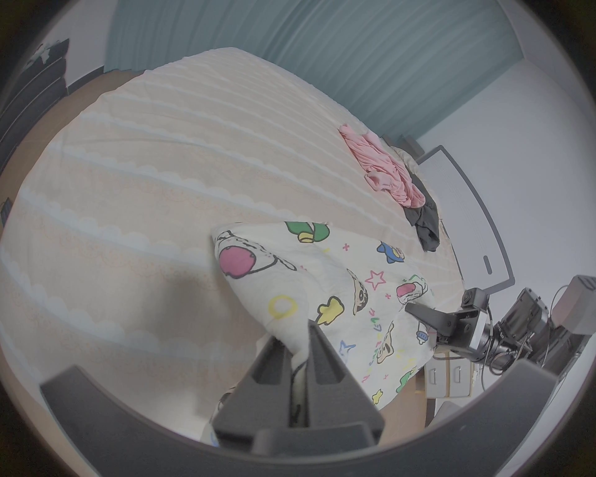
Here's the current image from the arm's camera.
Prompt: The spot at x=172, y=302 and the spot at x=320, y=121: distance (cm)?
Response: 60.3 centimetres.

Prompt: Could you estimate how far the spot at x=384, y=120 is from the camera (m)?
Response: 1.332 metres.

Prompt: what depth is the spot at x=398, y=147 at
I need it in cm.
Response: 153.7 centimetres.

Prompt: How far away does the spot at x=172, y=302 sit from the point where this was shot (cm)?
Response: 9.9 centimetres.

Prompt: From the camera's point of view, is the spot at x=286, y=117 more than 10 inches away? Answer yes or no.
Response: Yes.

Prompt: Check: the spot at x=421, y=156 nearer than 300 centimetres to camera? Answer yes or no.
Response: Yes.

